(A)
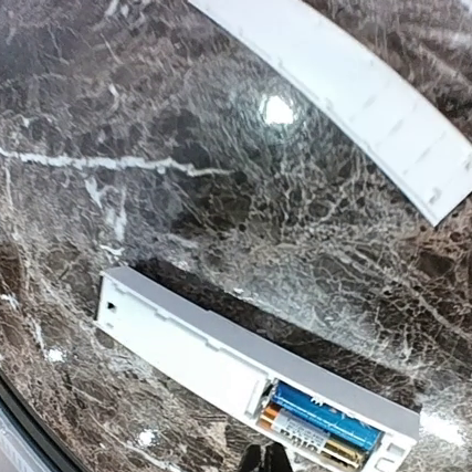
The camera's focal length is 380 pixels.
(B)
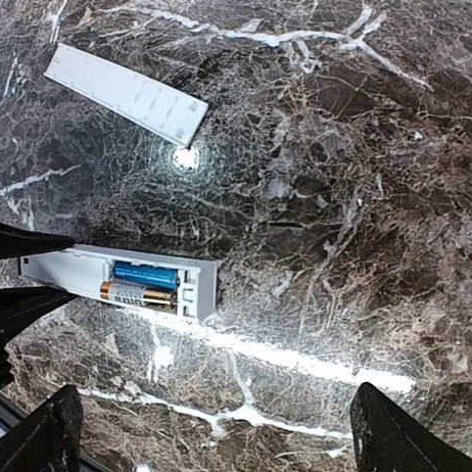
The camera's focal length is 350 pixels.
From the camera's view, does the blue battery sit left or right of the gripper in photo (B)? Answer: left
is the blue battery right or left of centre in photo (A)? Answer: right
